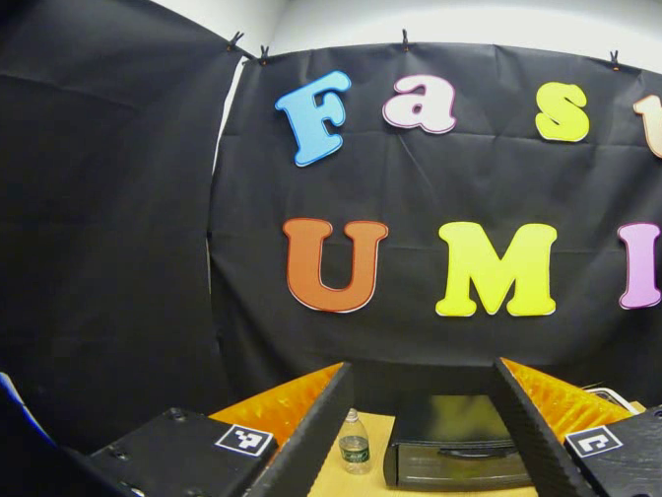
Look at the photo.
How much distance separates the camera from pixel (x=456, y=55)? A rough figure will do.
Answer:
Approx. 30 in.
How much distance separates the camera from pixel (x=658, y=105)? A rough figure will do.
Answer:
Approx. 19 in.
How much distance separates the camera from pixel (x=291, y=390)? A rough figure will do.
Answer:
Approx. 5 in.
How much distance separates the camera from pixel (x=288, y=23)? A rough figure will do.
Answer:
Approx. 41 in.
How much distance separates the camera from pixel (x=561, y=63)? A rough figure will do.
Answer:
Approx. 26 in.
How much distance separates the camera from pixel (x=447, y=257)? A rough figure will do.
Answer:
Approx. 31 in.
